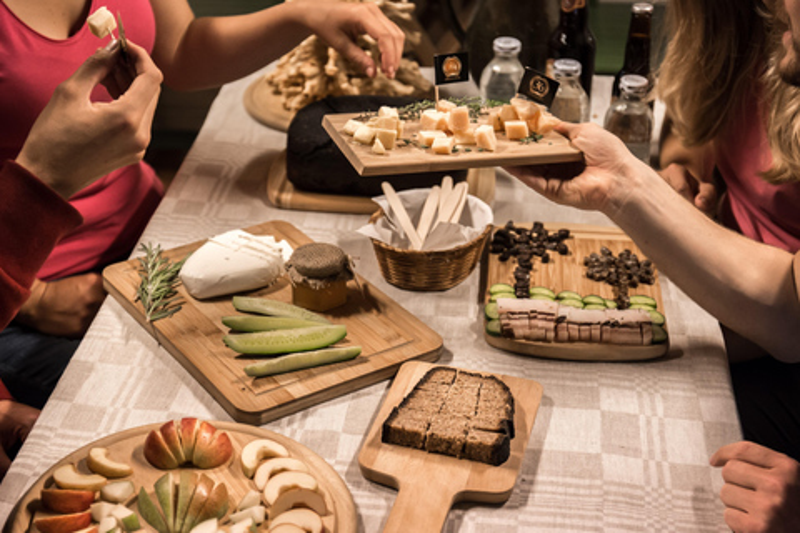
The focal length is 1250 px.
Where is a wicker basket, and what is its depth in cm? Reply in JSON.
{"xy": [427, 264], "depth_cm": 157.3}
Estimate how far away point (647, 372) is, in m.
1.471
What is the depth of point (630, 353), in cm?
147.6
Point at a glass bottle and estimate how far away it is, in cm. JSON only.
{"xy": [632, 117], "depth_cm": 177.0}
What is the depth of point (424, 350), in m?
1.475
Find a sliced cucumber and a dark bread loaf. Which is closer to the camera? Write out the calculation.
Sliced cucumber: at (285, 340), depth ≈ 145.8 cm
Dark bread loaf: at (330, 160), depth ≈ 175.2 cm
Depths: 145.8 < 175.2
Closer to the camera: sliced cucumber
